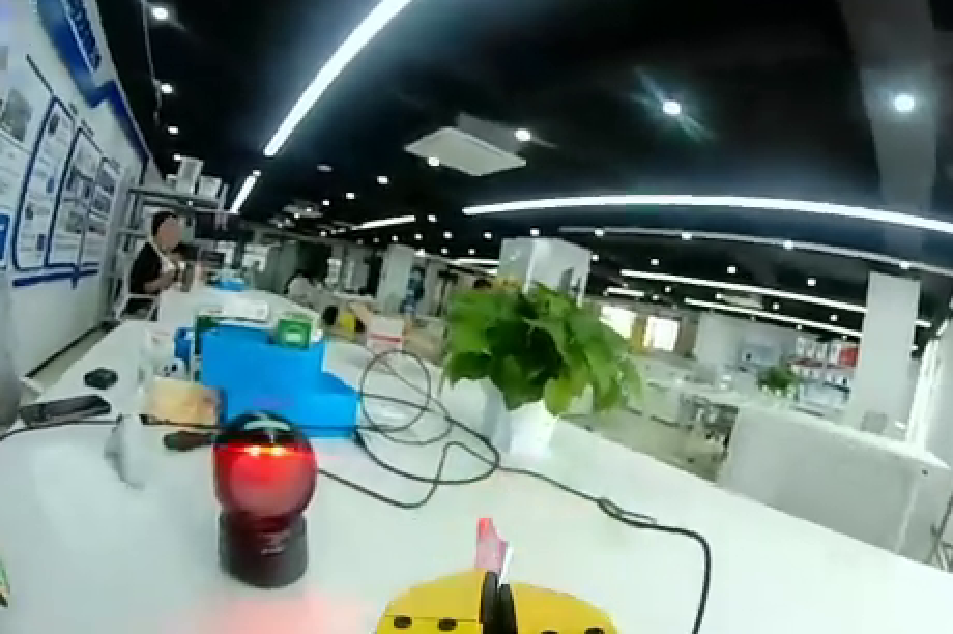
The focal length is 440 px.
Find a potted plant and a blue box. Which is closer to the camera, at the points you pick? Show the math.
Potted plant: at (535, 349), depth ≈ 70.8 cm
Blue box: at (276, 378), depth ≈ 53.9 cm
Comparison: 53.9 < 70.8
Closer to the camera: blue box
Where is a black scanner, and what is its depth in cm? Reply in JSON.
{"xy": [264, 498], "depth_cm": 27.9}
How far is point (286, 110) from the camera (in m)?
3.422
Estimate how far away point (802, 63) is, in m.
1.698
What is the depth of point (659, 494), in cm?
71.8
